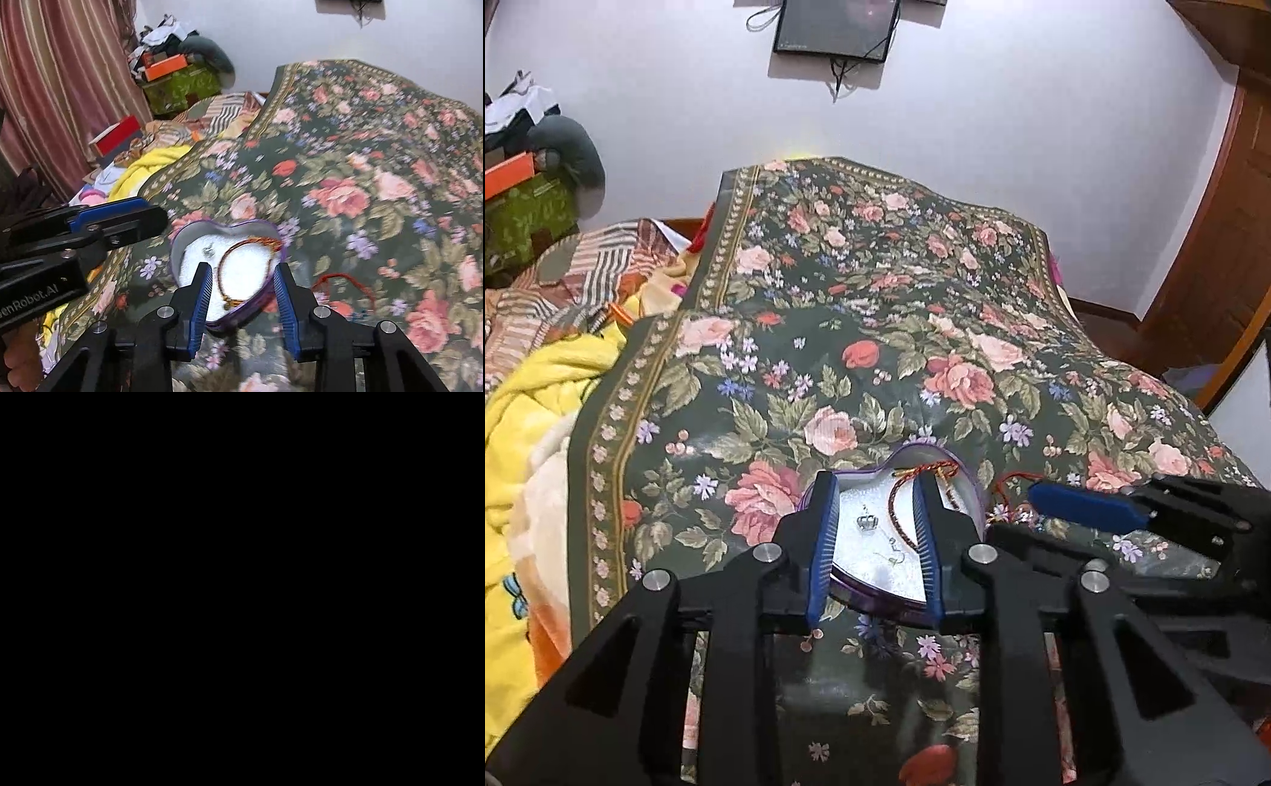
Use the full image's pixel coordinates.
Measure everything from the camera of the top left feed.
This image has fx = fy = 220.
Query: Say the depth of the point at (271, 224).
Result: 194 millimeters
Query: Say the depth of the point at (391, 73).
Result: 548 millimeters
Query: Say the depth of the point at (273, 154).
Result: 298 millimeters
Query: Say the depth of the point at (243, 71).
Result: 1527 millimeters
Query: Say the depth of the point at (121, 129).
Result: 1027 millimeters
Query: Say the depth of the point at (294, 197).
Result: 232 millimeters
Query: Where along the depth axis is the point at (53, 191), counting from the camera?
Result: 1213 millimeters
